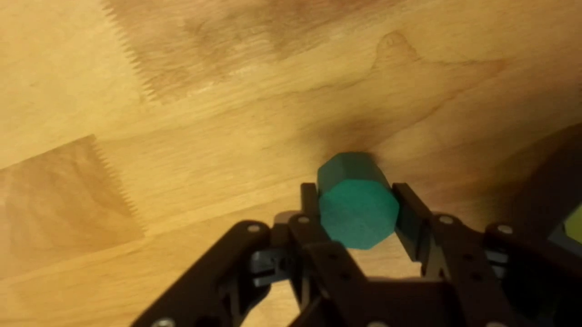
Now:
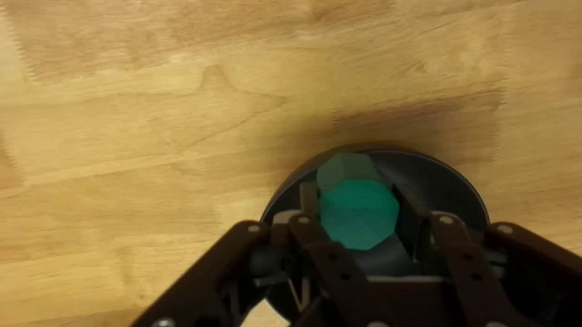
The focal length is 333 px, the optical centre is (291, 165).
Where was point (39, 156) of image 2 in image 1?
[162, 198]
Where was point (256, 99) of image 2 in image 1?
[456, 72]
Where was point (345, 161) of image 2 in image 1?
moved
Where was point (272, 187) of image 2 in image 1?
[477, 199]
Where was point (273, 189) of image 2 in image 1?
[478, 202]
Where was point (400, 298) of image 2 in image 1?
on the gripper
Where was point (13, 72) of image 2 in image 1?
[127, 94]
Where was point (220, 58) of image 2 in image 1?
[402, 19]
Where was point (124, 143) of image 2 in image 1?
[267, 166]
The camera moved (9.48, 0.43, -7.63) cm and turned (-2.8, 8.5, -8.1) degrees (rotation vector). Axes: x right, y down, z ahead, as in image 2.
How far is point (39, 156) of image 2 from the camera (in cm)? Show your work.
Same point in image 1: (162, 198)
Lens distortion: small
With the camera's turn undone = (162, 198) rotated by (2.8, -8.5, 8.1) degrees = (99, 160)
Disparity in x = 99 − 39 = 60 px
Pixels from centre = 99 − 291 = -192 px
Depth = (focal length × move right − pixels from centre × move ahead) / disparity = (333 × 9.48 − (-192) × (-7.63)) / 60 = (3156.84 − 1464.96) / 60 = 1691.88 / 60 = 28.2 cm
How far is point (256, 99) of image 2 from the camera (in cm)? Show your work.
Same point in image 1: (456, 72)
Lens distortion: small
With the camera's turn undone = (456, 72) rotated by (2.8, -8.5, 8.1) degrees = (412, 80)
Disparity in x = 412 − 256 = 156 px
Pixels from centre = 412 − 291 = 121 px
Depth = (focal length × move right − pixels from centre × move ahead) / disparity = (333 × 9.48 − 121 × (-7.63)) / 156 = (3156.84 − (-923.23)) / 156 = 4080.07 / 156 = 26.2 cm
